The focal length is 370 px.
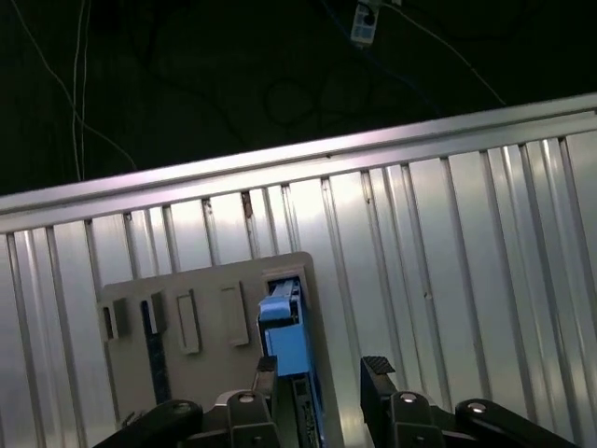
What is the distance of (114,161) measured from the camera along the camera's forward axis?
1210 millimetres

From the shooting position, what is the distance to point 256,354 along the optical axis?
1.153 feet

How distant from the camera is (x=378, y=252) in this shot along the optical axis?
36.4cm

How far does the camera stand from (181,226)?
0.36m

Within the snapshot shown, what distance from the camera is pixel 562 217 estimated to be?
362 millimetres

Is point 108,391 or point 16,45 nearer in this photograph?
point 108,391

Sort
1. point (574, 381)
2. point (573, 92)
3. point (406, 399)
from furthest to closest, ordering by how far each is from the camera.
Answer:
point (573, 92) > point (574, 381) > point (406, 399)

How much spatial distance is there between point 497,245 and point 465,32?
1127 millimetres

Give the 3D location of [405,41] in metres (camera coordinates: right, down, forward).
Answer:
(0.354, -0.613, 1.197)

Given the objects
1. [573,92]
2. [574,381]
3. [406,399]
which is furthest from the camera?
[573,92]

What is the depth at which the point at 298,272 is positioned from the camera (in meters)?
0.33

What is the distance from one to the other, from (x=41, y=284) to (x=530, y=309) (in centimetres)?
48.4

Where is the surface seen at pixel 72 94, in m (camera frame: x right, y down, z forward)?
(-0.749, -0.449, 1.220)

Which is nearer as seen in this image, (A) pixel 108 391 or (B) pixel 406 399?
(B) pixel 406 399

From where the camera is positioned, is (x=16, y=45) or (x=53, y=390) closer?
(x=53, y=390)

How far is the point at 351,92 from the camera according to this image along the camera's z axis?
119.3 centimetres

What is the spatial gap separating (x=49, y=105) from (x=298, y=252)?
1276 millimetres

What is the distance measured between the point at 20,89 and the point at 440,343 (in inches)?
58.95

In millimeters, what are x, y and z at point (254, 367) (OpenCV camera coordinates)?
(-41, 131, 351)

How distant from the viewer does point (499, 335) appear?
14.10 inches

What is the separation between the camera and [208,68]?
1203mm

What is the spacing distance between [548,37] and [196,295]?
1.43 meters

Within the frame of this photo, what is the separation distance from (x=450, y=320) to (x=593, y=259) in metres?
0.15
